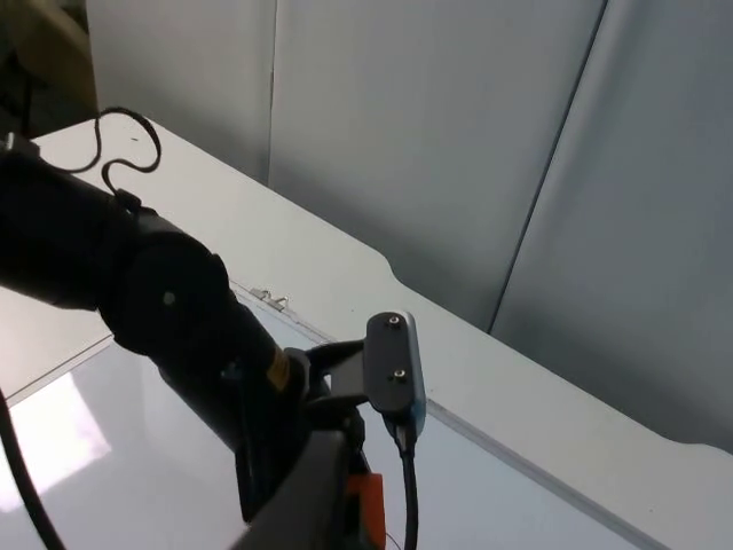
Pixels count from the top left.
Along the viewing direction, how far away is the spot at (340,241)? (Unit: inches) 34.5
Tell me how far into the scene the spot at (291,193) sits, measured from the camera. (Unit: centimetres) 99.2
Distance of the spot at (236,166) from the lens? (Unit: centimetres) 104.1
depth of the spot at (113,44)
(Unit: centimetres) 108.9
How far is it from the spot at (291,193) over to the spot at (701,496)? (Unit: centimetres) 63.1
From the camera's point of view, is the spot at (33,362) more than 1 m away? Nope.
